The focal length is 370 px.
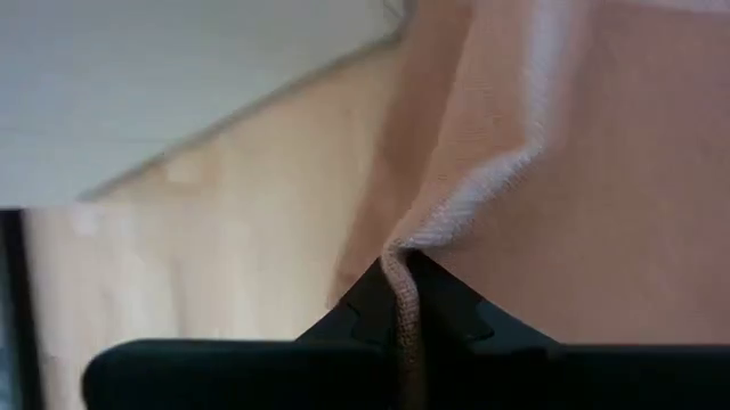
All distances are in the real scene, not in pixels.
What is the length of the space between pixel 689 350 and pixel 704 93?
12.5 cm

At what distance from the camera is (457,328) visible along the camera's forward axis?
6.5 cm

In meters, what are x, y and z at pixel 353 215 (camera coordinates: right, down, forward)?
(-0.007, 0.003, 0.175)

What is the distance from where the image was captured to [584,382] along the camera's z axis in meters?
0.036

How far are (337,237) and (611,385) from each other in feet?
0.488

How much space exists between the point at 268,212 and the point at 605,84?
158mm

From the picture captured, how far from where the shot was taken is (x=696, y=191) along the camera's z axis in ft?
0.397

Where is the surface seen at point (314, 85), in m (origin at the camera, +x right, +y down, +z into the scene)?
(-0.026, -0.061, 0.182)

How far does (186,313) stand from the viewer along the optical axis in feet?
0.740

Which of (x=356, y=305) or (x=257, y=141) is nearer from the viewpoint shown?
(x=356, y=305)

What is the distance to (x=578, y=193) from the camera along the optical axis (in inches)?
5.29

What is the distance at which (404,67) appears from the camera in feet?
0.534

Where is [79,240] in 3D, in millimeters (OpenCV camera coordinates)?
(-216, 24, 273)

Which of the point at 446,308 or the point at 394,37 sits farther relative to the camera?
the point at 394,37

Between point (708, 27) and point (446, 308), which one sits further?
point (708, 27)

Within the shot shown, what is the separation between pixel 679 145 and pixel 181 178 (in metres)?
0.239

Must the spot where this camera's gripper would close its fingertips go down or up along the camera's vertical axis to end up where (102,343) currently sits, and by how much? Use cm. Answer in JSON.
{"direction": "down", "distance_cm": 8.1}

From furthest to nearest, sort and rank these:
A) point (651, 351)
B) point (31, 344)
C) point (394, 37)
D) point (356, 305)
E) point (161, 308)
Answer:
1. point (31, 344)
2. point (161, 308)
3. point (394, 37)
4. point (356, 305)
5. point (651, 351)

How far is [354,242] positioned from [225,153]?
0.305 ft

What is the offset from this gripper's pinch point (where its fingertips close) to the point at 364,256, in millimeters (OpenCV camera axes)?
(-12, 3, 64)

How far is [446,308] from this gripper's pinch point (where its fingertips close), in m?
0.037

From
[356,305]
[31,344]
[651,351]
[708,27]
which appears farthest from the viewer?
[31,344]

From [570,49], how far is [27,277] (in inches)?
16.30

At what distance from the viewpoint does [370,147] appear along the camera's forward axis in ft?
0.561

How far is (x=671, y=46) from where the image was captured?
0.401 ft

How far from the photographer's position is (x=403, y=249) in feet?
0.327

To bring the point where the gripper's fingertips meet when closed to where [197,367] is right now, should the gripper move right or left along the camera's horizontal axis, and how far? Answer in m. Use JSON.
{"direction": "left", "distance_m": 0.026}
